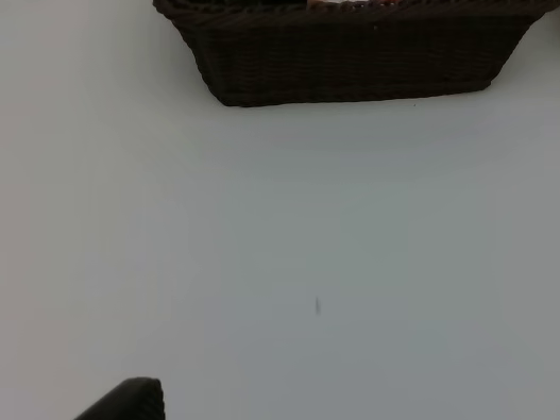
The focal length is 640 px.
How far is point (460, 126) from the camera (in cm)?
54.0
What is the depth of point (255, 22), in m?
0.451
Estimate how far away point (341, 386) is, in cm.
38.4
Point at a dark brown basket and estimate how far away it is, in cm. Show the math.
Pixel: (351, 54)
Edges: (186, 43), (518, 43)
Apparent span = 518 - 186 = 332 px
True span ≈ 25.7 cm
Depth = focal length × true span / apparent span = 640 × 25.7 / 332 = 49.5 cm
